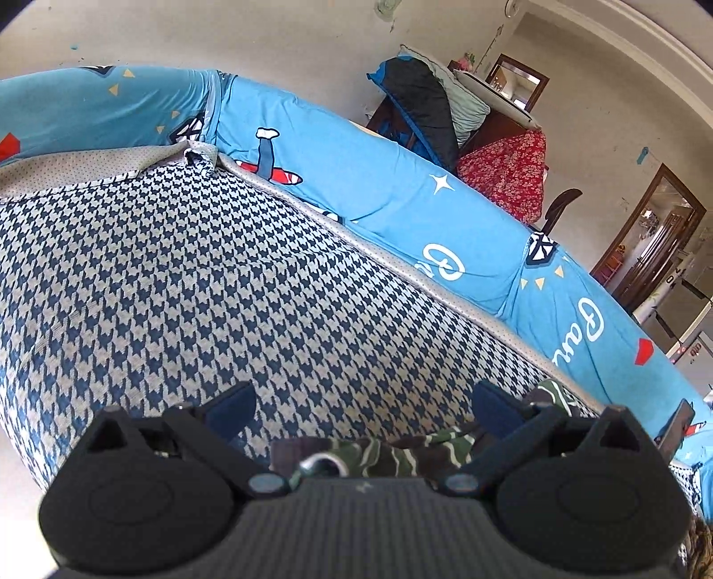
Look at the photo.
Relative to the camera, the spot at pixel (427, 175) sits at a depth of 53 cm.
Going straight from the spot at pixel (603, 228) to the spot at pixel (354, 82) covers 342 cm.
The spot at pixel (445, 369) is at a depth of 42 cm.
